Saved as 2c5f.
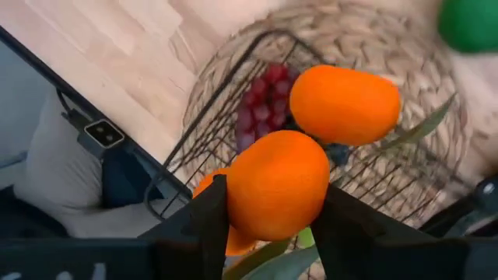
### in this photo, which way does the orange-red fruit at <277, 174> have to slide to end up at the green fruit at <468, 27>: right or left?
Right.

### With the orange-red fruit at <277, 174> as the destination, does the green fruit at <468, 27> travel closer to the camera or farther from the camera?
Closer.

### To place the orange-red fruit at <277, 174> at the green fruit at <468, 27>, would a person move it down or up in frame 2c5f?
Up.

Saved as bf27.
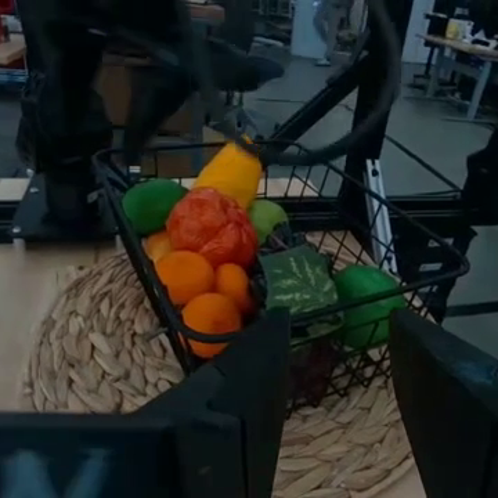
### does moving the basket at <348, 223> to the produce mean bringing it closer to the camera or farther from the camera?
Closer.

